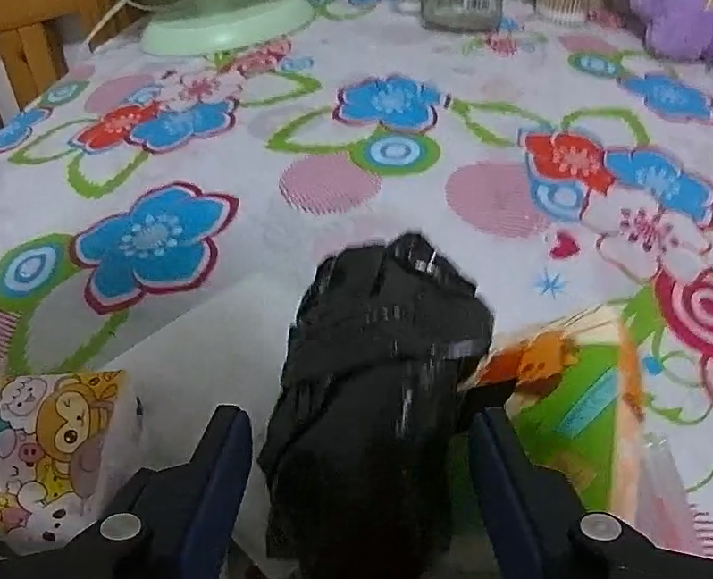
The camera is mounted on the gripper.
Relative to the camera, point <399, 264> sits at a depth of 0.141m.
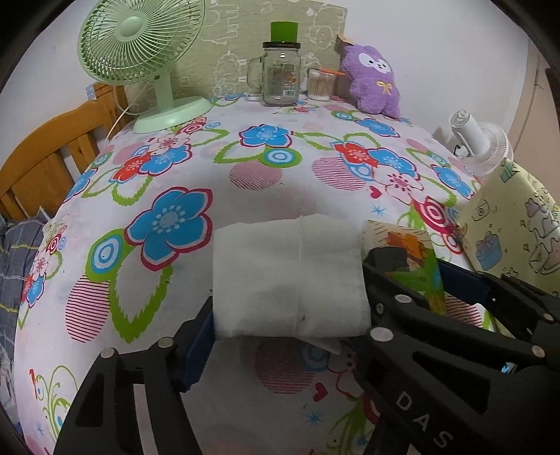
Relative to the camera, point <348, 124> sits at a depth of 0.318m.
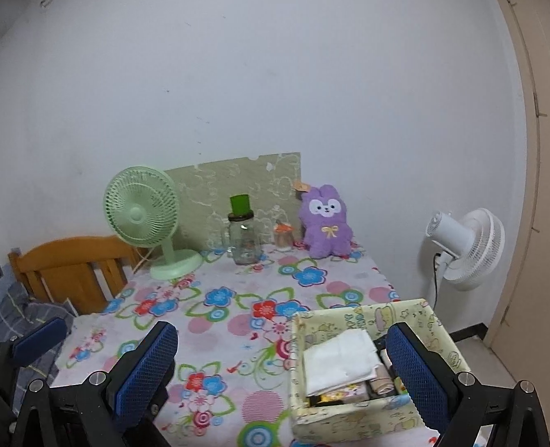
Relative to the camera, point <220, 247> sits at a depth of 0.835m.
